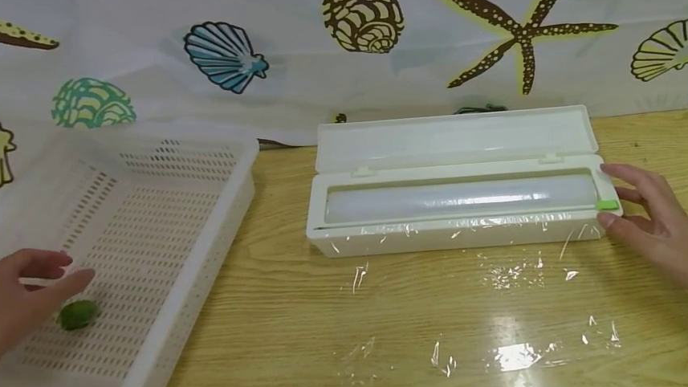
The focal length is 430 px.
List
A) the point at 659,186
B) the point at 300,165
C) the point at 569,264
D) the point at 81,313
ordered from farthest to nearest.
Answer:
1. the point at 300,165
2. the point at 81,313
3. the point at 569,264
4. the point at 659,186

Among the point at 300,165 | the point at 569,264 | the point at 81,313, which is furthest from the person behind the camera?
the point at 300,165

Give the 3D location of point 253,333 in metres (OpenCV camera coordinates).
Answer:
(-0.095, 0.170, 0.517)

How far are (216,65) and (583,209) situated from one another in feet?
1.514

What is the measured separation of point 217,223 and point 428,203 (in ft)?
0.730

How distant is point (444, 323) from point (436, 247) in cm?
9.3

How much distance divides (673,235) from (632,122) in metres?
0.283

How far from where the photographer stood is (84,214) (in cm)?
63.5

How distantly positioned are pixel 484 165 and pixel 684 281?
0.755ft

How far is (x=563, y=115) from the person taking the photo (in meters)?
0.470

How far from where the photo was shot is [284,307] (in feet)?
1.720

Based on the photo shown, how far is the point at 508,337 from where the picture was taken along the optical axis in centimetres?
44.6

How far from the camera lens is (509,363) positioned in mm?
431

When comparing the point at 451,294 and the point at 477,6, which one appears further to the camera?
the point at 451,294

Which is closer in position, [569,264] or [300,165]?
[569,264]

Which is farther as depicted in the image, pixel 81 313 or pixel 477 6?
pixel 81 313

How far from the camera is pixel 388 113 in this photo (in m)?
0.587

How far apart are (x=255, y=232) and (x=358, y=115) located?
22.0cm

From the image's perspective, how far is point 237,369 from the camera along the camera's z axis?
1.627 ft

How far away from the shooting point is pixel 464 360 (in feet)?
1.471

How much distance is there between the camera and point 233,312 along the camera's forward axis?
53.6cm

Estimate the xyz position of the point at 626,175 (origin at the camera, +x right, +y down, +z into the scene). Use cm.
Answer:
(29.5, -2.0, 40.1)

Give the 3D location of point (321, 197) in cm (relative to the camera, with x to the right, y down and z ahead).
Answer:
(-2.3, 0.4, 50.1)
